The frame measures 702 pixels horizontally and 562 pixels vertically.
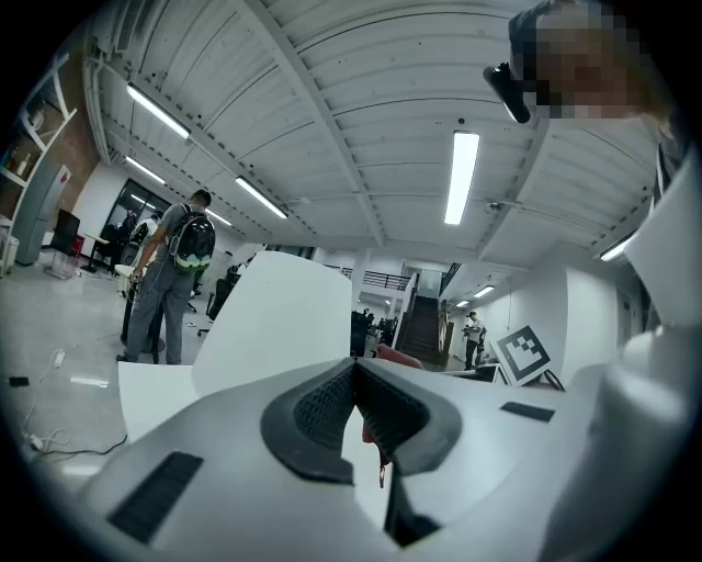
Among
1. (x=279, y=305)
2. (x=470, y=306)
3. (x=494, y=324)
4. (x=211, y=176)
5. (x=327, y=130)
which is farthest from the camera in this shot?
(x=470, y=306)

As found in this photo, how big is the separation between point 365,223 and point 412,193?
51.11 inches

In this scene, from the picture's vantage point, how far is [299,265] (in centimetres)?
18.6

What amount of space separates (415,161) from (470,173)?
73.8cm

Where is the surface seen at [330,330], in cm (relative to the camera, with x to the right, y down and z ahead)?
(-2.2, 5.9, 17.7)

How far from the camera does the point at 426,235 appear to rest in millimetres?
3012

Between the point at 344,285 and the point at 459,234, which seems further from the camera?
the point at 459,234

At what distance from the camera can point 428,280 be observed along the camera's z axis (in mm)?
5650

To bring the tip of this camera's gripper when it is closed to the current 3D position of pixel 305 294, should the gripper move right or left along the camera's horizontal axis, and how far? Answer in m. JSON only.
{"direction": "left", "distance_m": 0.057}

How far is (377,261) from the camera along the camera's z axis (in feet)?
17.791

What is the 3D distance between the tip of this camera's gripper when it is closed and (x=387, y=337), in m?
6.334

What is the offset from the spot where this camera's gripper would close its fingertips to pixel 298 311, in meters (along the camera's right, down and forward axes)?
(-0.061, -0.019, 0.054)

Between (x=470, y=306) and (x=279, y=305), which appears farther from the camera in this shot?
(x=470, y=306)

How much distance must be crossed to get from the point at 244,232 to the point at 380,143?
15.121ft

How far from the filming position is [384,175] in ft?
6.518

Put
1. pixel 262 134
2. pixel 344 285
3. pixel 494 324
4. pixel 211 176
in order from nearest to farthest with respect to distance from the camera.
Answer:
pixel 344 285, pixel 262 134, pixel 211 176, pixel 494 324

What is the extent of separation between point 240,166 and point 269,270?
3.409 meters

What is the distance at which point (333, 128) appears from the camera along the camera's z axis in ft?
4.597

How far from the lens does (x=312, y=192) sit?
2.756 m

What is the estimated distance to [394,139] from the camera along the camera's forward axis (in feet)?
4.779

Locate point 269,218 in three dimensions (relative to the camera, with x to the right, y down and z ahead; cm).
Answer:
(-219.2, -158.2, 406.5)

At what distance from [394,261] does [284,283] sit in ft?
17.415

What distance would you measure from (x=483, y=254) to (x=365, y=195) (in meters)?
2.320

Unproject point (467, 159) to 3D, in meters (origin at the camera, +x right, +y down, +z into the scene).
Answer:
(0.966, -0.975, 1.024)

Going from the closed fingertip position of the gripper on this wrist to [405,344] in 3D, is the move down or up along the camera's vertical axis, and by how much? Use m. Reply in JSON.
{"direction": "down", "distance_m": 2.040}

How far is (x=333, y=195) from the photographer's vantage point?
265.5 cm

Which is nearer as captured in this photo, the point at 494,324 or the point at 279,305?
the point at 279,305
